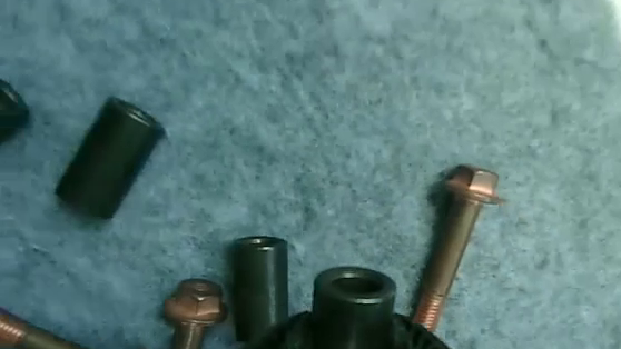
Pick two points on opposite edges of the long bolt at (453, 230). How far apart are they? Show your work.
True size ≈ 5.2 cm
Endpoints: (418, 298), (486, 170)
Size in the image = √((486 − 418)² + (298 − 170)²) = 145 px
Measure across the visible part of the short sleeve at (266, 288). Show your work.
True size ≈ 1.9 cm
Endpoints: (231, 289), (288, 288)
Size in the image = √((288 − 231)² + (289 − 288)²) = 57 px
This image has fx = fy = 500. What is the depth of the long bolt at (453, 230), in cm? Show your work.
Depth = focal length × true size ÷ size in the image = 500 × 5.2 ÷ 145 = 17.9 cm
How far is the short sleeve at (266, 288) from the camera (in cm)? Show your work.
Depth = focal length × true size ÷ size in the image = 500 × 1.9 ÷ 57 = 16.7 cm
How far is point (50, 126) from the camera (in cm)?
15.8
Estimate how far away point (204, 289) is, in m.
0.165
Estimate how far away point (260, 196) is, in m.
0.170
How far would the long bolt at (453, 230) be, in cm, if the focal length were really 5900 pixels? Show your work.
Depth = focal length × true size ÷ size in the image = 5900 × 5.2 ÷ 145 = 211.6 cm
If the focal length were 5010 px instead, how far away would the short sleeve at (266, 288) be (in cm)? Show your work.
Depth = focal length × true size ÷ size in the image = 5010 × 1.9 ÷ 57 = 167.0 cm
